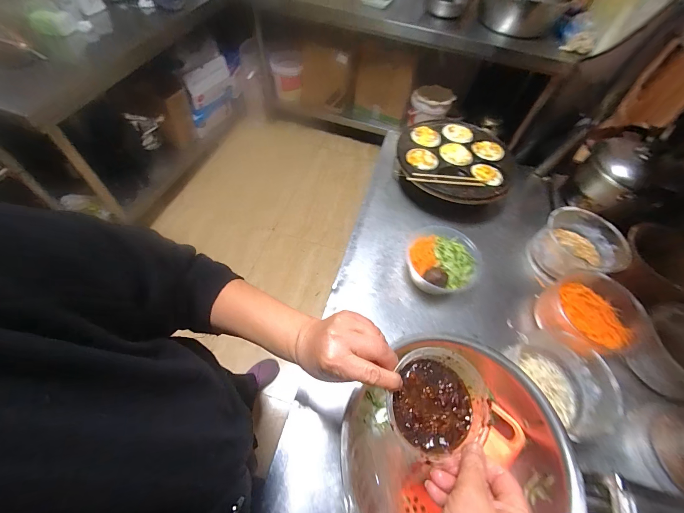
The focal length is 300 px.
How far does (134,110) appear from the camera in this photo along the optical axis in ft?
4.707

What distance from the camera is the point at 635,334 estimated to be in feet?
1.974

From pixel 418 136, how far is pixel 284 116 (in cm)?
157.7

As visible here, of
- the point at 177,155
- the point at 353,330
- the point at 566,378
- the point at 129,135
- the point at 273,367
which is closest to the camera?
the point at 353,330

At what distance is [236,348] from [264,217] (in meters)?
0.736

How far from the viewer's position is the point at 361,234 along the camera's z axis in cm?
74.4

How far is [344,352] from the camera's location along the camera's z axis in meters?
0.281

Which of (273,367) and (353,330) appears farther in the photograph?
(273,367)

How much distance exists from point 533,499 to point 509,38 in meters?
1.931

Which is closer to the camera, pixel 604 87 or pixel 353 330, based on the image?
pixel 353 330

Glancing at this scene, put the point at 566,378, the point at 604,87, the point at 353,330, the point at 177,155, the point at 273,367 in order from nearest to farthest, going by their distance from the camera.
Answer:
the point at 353,330, the point at 566,378, the point at 604,87, the point at 273,367, the point at 177,155

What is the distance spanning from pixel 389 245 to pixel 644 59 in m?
0.687

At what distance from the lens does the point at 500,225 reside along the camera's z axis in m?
0.818

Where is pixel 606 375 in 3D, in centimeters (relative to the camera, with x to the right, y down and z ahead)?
(44.9, 20.3, 51.1)

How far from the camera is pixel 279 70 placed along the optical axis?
1.928m

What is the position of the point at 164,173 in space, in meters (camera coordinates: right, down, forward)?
(-0.982, -0.458, 1.627)

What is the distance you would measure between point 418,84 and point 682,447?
1845 mm

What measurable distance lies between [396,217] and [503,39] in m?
1.416

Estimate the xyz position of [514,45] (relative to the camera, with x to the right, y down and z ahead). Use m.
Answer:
(0.879, -1.079, 1.524)

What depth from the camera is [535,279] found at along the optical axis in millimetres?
742

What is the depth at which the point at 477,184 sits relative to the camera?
0.749m

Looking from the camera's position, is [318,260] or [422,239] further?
[318,260]

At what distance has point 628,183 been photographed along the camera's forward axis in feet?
2.389
